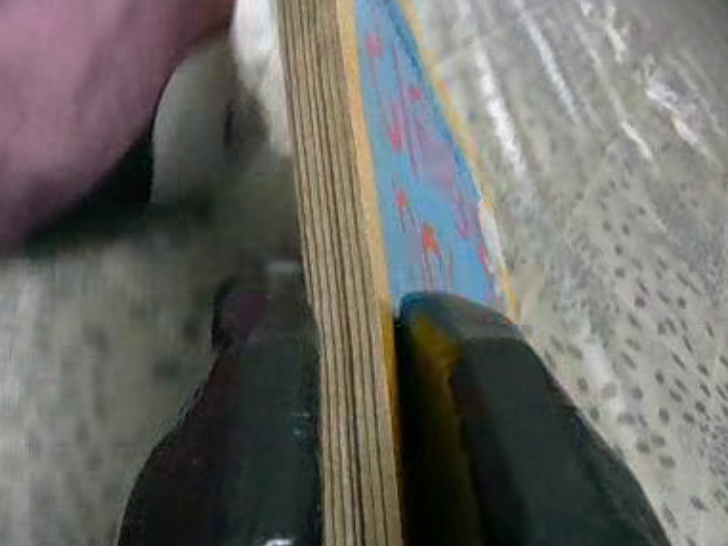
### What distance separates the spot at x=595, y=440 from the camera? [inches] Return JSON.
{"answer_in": 2.8}

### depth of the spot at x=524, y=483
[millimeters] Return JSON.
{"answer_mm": 63}

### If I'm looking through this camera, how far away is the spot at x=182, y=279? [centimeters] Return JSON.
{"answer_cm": 17.4}

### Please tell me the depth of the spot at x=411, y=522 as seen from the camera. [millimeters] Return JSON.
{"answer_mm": 76}

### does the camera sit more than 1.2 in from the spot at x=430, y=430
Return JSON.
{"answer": true}

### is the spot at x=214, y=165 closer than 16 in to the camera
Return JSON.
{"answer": true}

